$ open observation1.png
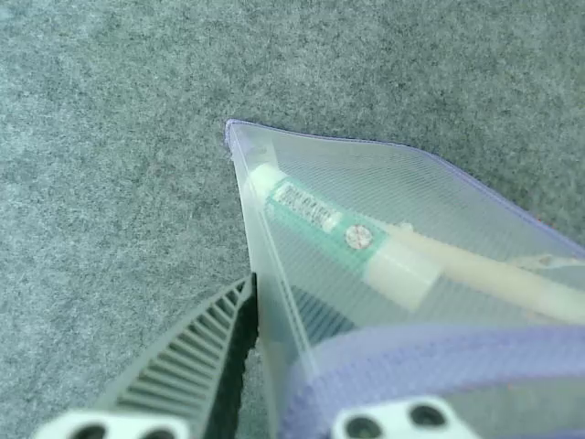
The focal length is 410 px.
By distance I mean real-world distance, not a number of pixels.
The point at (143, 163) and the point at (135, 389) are 7 inches apart.
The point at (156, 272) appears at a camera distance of 10 inches.
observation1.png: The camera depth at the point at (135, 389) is 3 inches.
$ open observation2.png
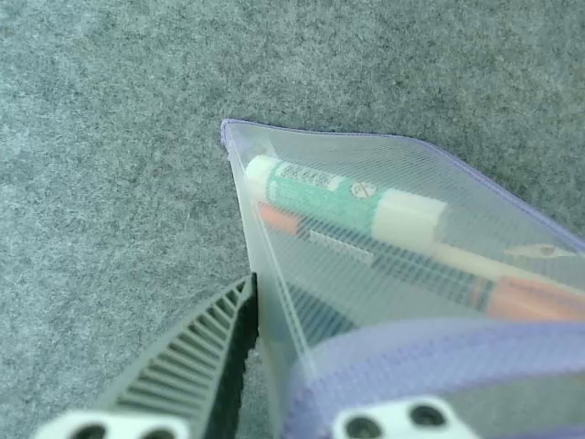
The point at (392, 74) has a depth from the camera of 11 inches.
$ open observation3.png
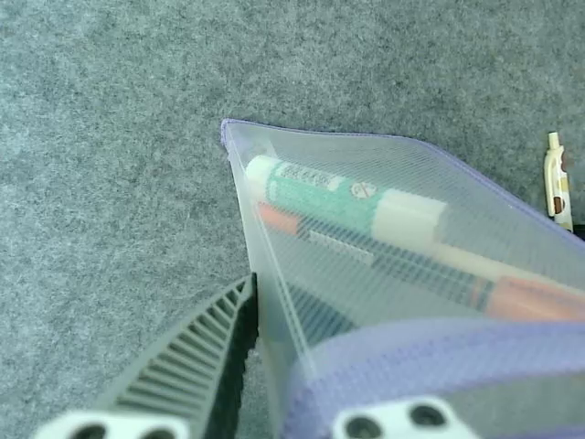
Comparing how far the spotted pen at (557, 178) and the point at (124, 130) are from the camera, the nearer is the point at (124, 130).
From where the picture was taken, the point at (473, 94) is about 11 inches away.
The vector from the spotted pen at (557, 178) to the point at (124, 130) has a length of 12 inches.
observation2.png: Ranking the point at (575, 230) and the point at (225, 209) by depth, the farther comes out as the point at (575, 230).
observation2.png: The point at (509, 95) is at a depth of 11 inches.
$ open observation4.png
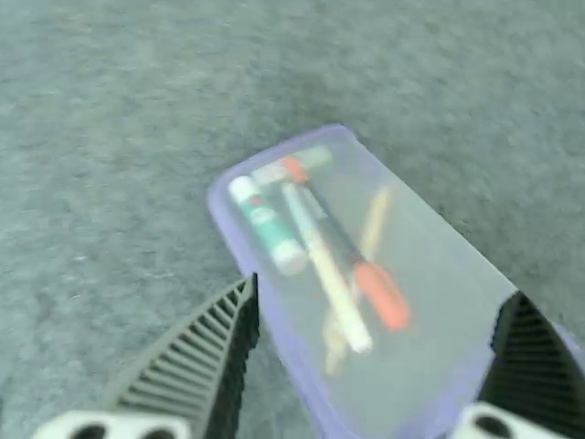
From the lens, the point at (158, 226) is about 12 inches away.
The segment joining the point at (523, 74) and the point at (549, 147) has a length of 3 inches.
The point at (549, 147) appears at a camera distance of 15 inches.
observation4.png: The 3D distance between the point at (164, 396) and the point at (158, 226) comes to 9 inches.
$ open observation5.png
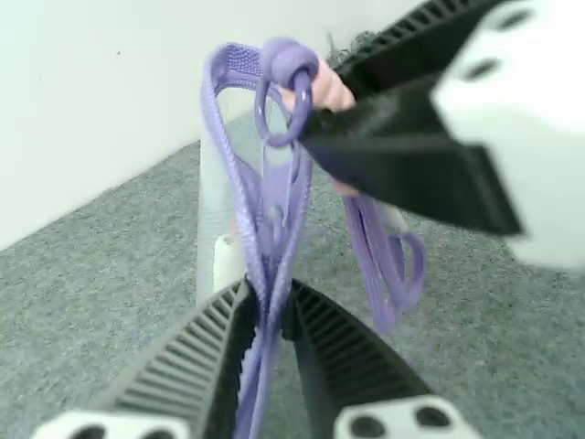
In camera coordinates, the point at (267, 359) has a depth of 5 inches.
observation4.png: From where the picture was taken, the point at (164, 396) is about 3 inches away.
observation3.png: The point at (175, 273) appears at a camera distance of 10 inches.
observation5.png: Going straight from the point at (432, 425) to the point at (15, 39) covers 17 inches.
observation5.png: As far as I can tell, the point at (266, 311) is 5 inches from the camera.
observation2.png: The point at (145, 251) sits 10 inches from the camera.
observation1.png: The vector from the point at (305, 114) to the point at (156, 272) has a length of 5 inches.
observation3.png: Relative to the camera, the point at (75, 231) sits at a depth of 10 inches.
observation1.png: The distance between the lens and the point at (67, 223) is 10 inches.
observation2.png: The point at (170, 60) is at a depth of 10 inches.
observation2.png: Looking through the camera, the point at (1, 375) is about 10 inches away.
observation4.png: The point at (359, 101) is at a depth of 14 inches.
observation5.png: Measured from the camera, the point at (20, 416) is 11 inches away.
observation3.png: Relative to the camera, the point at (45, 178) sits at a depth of 9 inches.
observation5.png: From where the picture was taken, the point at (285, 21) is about 21 inches away.
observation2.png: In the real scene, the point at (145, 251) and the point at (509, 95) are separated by 10 inches, point to point.
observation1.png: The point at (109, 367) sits 10 inches from the camera.
